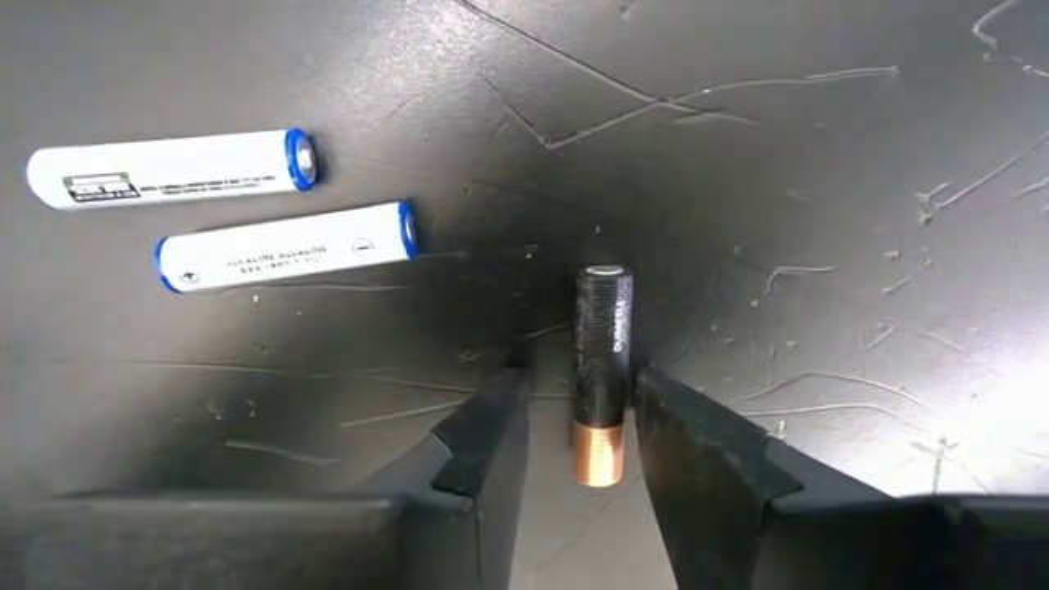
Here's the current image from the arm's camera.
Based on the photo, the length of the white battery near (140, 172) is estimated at 48 mm.
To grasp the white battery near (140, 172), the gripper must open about 10 mm.
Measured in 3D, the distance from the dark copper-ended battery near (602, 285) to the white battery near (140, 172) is 84 mm.
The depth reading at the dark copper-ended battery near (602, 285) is 101 mm.
